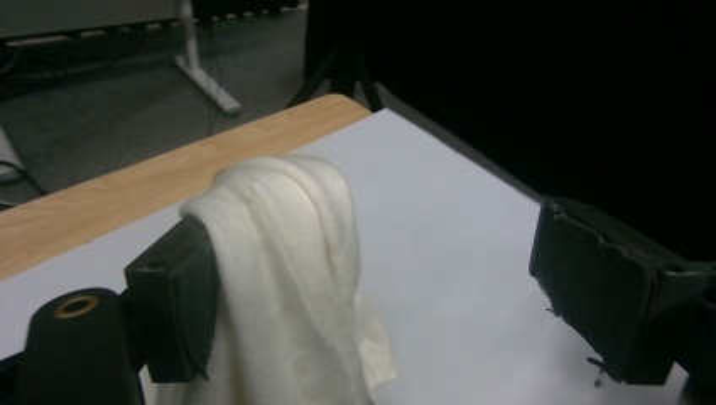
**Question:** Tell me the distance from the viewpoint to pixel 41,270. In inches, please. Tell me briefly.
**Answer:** Approximately 11.2 inches.

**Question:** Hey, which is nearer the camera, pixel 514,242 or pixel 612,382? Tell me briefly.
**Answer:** Pixel 612,382 is nearer.

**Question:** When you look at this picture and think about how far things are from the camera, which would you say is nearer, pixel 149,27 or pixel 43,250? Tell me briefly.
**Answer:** Pixel 43,250, I think.

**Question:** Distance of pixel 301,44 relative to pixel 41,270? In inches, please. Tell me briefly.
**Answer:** The distance is about 78.5 inches.

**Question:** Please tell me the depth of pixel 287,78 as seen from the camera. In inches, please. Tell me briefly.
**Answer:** Pixel 287,78 sits about 69.6 inches away.

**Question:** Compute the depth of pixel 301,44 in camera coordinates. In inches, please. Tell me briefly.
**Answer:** Close to 80.4 inches.

